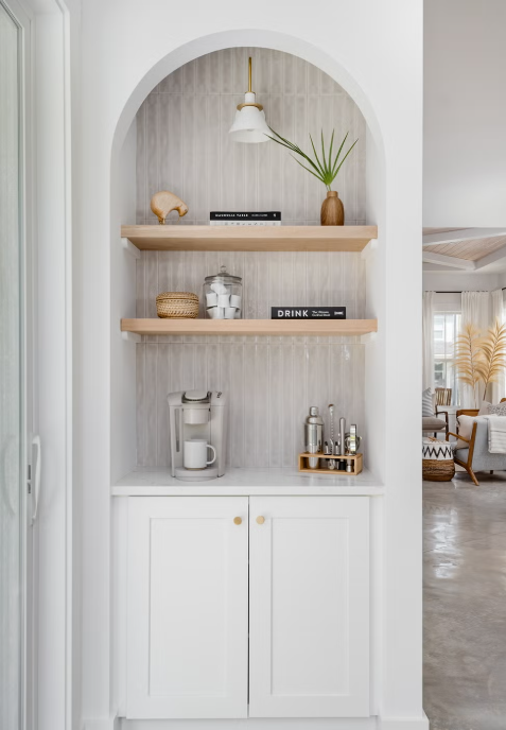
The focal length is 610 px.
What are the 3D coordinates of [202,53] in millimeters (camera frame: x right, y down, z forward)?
(-189, -1155, 2246)

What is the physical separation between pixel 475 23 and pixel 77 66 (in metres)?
2.76

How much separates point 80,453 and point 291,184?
1434 mm

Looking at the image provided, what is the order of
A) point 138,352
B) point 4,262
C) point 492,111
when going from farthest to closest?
point 492,111
point 138,352
point 4,262

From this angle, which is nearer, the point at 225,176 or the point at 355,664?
the point at 355,664

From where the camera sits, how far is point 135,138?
2564 millimetres

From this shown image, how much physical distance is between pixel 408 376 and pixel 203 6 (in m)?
1.49

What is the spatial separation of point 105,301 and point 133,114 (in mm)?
725

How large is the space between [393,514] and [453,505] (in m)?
4.11

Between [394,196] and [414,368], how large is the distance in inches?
24.2

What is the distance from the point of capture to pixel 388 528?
213cm

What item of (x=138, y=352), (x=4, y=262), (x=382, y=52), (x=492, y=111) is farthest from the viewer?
(x=492, y=111)

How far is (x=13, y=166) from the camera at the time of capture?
1745 mm

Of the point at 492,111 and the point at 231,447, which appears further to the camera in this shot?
the point at 492,111

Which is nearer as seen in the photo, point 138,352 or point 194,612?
point 194,612

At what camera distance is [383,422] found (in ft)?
7.21

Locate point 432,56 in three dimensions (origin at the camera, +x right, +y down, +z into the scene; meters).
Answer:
(1.13, -1.94, 3.80)

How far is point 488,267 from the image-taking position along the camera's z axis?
981 cm

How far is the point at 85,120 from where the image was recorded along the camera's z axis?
2117 millimetres

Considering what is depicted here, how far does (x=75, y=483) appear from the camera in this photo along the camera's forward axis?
6.71 ft

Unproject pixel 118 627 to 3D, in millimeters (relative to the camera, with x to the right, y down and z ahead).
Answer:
(-478, 932, 2150)

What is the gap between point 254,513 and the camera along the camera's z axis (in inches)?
84.9

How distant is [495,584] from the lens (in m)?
3.84
